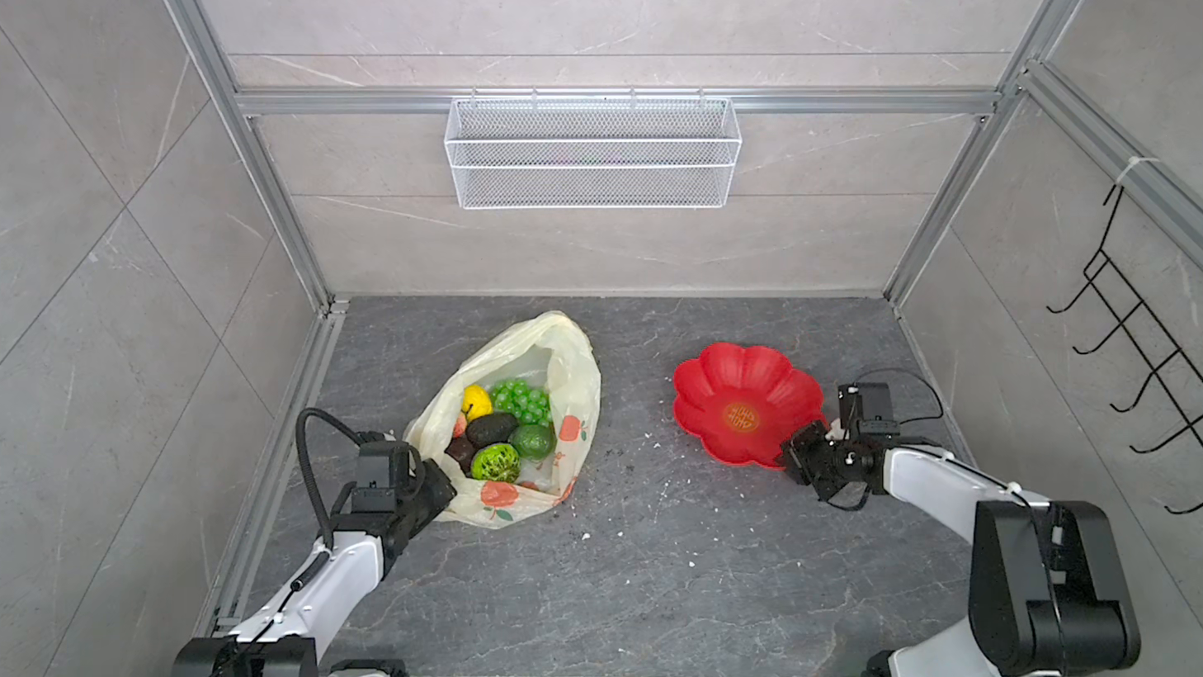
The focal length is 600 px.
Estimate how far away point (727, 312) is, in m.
1.21
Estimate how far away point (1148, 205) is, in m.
0.69
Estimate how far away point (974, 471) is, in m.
0.59
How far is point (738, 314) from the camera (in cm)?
120.9
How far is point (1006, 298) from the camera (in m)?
0.99
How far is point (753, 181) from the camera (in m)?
1.06
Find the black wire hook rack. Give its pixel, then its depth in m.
(1153, 351), 0.724 m
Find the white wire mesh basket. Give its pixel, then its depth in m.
(511, 151), 0.918 m
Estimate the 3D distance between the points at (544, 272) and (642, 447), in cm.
42.4
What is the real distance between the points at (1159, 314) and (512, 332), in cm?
83.1
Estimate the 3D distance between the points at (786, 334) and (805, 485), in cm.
40.0
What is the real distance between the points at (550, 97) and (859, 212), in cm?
60.8
